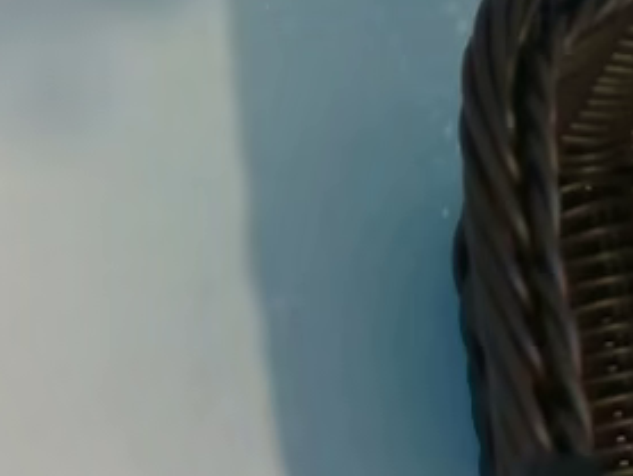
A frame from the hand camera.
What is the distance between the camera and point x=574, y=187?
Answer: approx. 156 millimetres
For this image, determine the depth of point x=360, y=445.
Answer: approx. 163 millimetres
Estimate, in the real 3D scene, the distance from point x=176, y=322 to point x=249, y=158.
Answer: approx. 24 millimetres
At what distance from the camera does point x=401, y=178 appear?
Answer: approx. 164 millimetres
